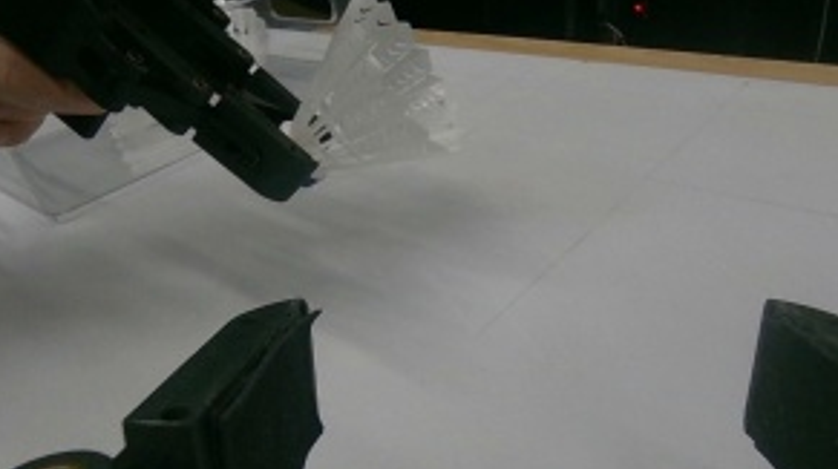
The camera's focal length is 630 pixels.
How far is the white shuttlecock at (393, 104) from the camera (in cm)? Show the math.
True size: about 5.2 cm
Edge pixels: (319, 66), (455, 136)
Size in the image = sqrt((455 - 319)^2 + (136 - 66)^2) = 153 px
Distance from the camera = focal length * true size / size in the image = 630 * 5.2 / 153 = 21.4 cm
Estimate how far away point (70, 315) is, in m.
0.264
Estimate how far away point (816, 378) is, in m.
0.085
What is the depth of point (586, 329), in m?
0.219
